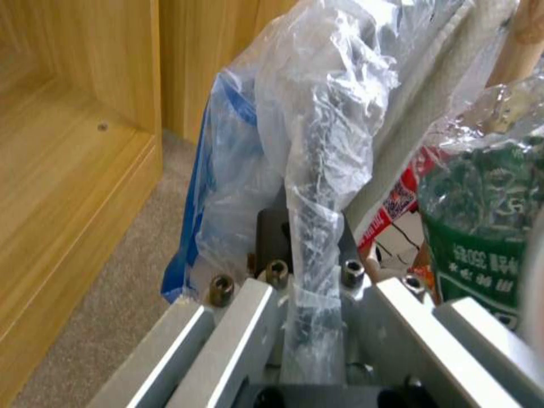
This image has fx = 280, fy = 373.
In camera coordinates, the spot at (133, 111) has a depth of 445mm.
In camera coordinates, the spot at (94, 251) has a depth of 389mm.
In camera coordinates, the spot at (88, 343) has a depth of 373mm.
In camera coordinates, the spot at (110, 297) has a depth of 408mm.
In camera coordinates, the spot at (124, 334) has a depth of 392mm.
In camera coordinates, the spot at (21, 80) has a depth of 430mm.
